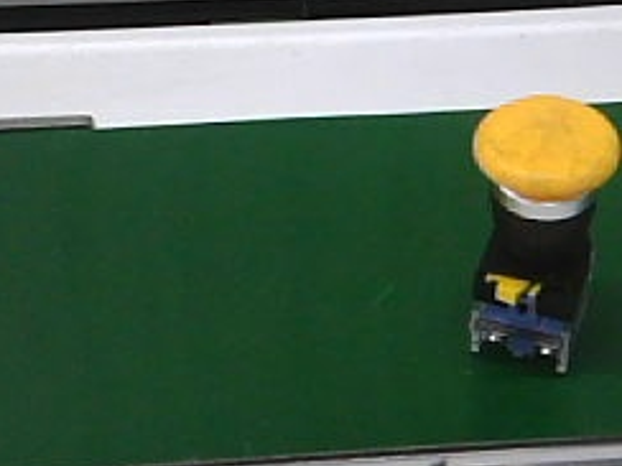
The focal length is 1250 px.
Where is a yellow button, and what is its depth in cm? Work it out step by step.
Location: (551, 148)
Endpoints: (475, 147), (620, 147)
Apparent size = 620 - 475 = 145 px
Real size ≈ 3.8 cm
Distance = focal length · real size / apparent size = 1250 · 3.8 / 145 = 32.8 cm
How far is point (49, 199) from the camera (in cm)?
41.6
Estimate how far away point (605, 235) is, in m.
0.405
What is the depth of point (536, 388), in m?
0.360
